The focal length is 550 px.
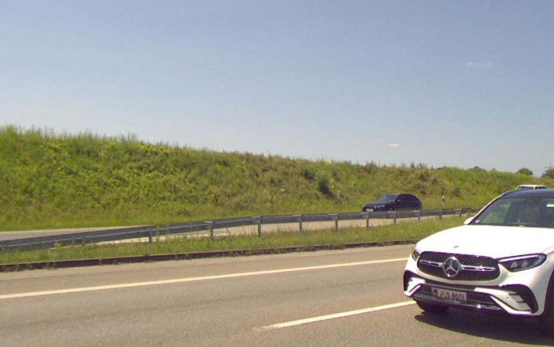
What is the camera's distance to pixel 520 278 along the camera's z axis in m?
5.90

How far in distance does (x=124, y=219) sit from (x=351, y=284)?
18.2m

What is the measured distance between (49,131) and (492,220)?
28.2 m

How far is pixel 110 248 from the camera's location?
14.9 metres

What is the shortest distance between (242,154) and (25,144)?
14447mm

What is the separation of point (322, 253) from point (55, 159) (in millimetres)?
19144

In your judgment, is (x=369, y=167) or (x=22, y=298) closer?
(x=22, y=298)

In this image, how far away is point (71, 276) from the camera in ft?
34.1

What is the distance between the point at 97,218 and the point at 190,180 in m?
7.56

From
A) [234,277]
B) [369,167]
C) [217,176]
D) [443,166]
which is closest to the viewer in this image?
[234,277]

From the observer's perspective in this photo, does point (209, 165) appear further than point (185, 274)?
Yes

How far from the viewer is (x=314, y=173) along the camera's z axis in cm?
4202

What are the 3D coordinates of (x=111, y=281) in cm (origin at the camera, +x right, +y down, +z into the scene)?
(-287, 182, 977)

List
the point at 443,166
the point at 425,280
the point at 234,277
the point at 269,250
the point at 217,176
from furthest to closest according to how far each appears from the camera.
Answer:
the point at 443,166
the point at 217,176
the point at 269,250
the point at 234,277
the point at 425,280

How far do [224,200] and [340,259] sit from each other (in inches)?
785

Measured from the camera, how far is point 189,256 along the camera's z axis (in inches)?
519

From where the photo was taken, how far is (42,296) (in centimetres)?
822

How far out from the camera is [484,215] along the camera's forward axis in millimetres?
8070

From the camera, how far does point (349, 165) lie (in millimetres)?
47501

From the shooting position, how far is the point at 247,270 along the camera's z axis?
11302mm

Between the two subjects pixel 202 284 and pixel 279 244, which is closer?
pixel 202 284

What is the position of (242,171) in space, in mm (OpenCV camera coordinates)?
(-2223, -108, 37291)

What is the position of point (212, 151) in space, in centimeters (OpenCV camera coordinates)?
(-434, -140, 3789)
